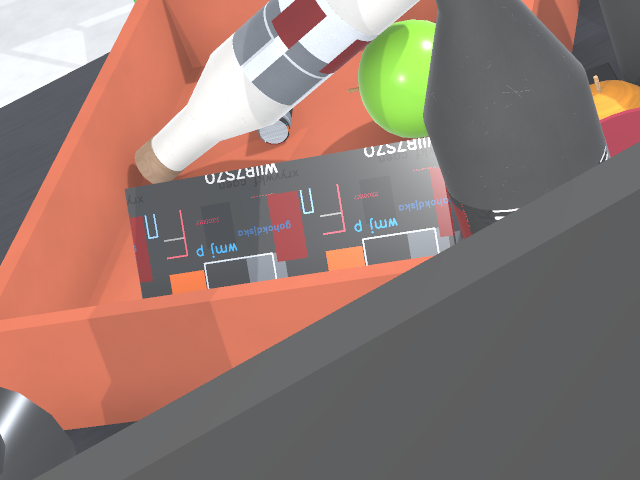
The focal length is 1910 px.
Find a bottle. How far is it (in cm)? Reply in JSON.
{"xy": [265, 74], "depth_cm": 118.0}
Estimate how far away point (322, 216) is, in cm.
104.0
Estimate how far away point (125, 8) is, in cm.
368.6
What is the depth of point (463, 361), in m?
0.531
